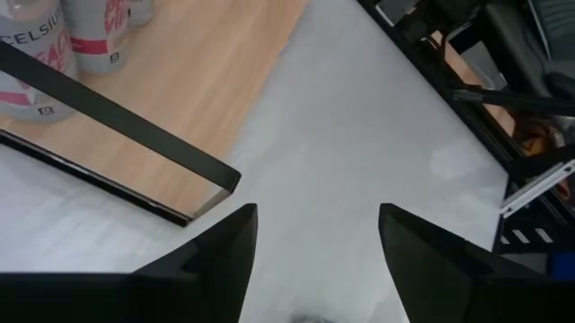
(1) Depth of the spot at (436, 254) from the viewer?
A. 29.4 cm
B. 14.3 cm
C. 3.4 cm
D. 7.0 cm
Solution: D
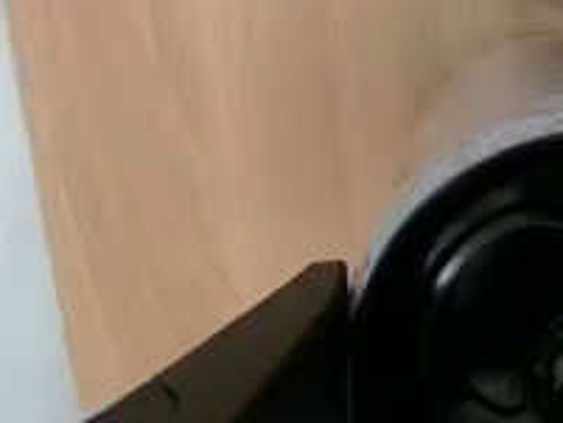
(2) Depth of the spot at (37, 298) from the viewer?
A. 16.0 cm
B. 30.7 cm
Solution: B
